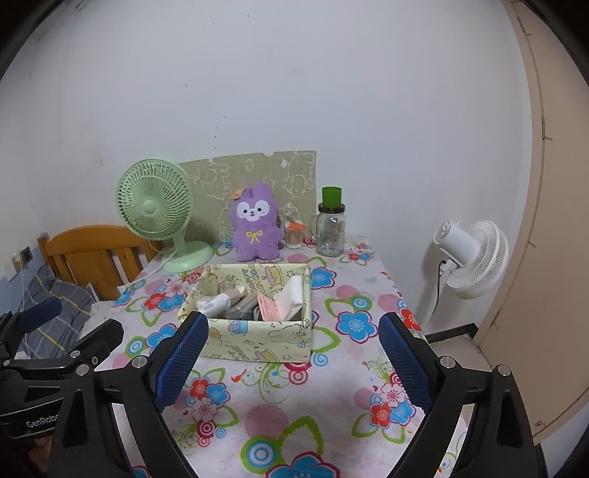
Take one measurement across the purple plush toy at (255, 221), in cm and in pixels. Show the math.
Actual span ≈ 12.1 cm
Edges: (233, 224), (276, 220)
Apparent span = √((276 - 233)² + (224 - 220)²) = 43 px
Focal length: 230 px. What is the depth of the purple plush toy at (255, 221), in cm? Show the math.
Depth = focal length × actual span / apparent span = 230 × 12.1 / 43 = 64.7 cm
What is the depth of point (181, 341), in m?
0.08
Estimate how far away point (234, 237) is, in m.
0.61
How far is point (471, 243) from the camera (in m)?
0.56
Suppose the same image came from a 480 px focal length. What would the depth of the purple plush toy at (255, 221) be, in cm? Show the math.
Depth = focal length × actual span / apparent span = 480 × 12.1 / 43 = 135.1 cm
